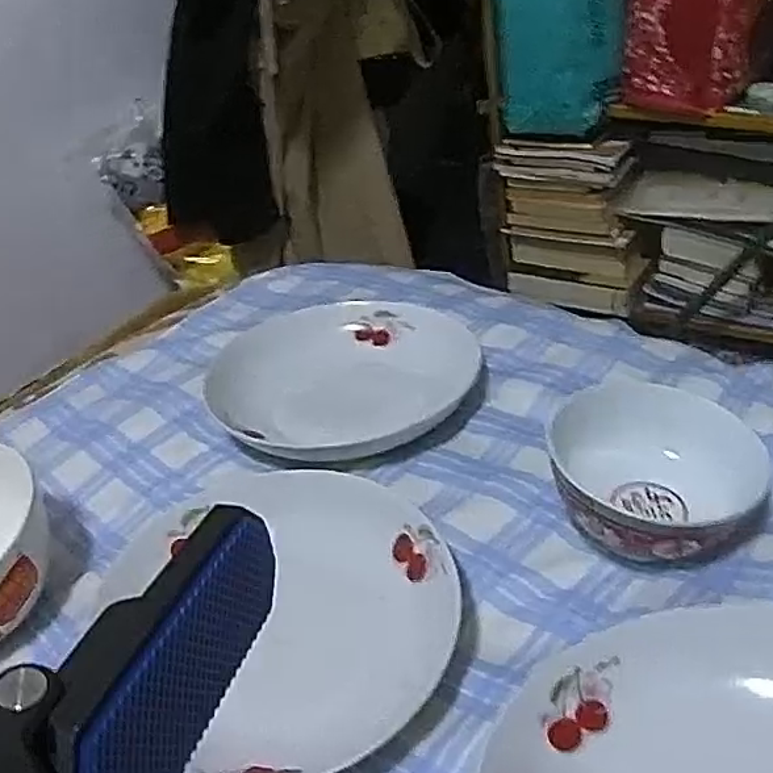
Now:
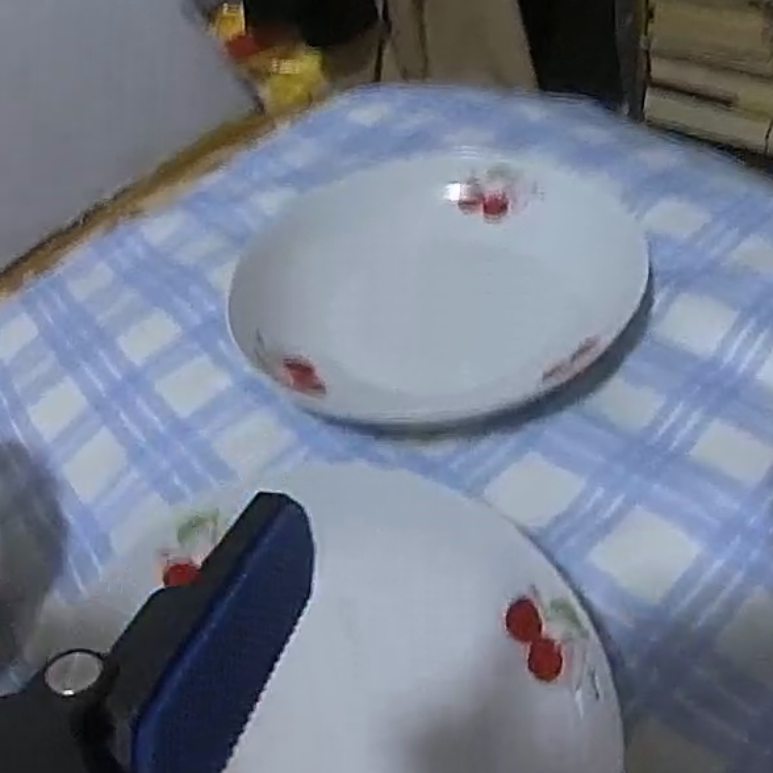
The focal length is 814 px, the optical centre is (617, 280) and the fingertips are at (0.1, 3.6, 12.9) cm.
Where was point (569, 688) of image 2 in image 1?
[431, 578]
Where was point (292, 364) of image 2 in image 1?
[249, 432]
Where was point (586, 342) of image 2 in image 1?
[441, 409]
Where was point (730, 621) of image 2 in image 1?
[534, 550]
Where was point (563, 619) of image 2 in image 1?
[427, 540]
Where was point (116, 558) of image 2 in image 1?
[132, 547]
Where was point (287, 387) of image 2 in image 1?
[246, 446]
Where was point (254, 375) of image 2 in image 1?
[221, 443]
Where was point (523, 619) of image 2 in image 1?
[403, 548]
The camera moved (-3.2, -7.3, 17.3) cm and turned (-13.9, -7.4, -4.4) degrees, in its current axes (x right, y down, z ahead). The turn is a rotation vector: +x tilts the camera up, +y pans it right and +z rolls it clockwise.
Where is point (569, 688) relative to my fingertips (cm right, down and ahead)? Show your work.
Same point in image 1: (431, 578)
Lens distortion: noticeable, but triangulation still works here
Without the rotation = (431, 578) rotated by (13.9, 7.4, 4.4) degrees = (533, 355)
Shift in y = 355 - 688 = -333 px
Pixels from centre = 355 - 280 = 75 px
Depth = (focal length × move down - pixels from centre × move ahead) / shift = (814 × (-7.3) - 75 × 17.3) / (-333) = (-5942.2 - 1297.5) / (-333) = -7239.7 / (-333) = 21.7 cm
Right of the camera ≈ -1.4 cm
Down from the camera ≈ 12.0 cm
From the fingertips = (right, down, depth) - fingertips = (-1.4, 12.0, 21.7) - (0.1, 3.6, 12.9) = (-1.5, 8.4, 8.8) cm
If I closed now, would that point be between the fingertips? no
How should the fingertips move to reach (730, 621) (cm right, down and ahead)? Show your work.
Same point in image 1: (534, 550)
Lens distortion: noticeable, but triangulation still works here
Without the rotation = (534, 550) rotated by (13.9, 7.4, 4.4) degrees = (629, 340)
Shift in y = 340 - 621 = -281 px
Pixels from centre = 340 - 280 = 60 px
Depth = (focal length × move down - pixels from centre × move ahead) / shift = (814 × (-7.3) - 60 × 17.3) / (-281) = (-5942.2 - 1038) / (-281) = -6980.2 / (-281) = 24.8 cm
Right of the camera ≈ 3.7 cm
Down from the camera ≈ 11.2 cm
From the fingertips = (right, down, depth) - fingertips = (3.7, 11.2, 24.8) - (0.1, 3.6, 12.9) = (3.6, 7.6, 11.9) cm
If I closed now, would that point be between the fingertips? no
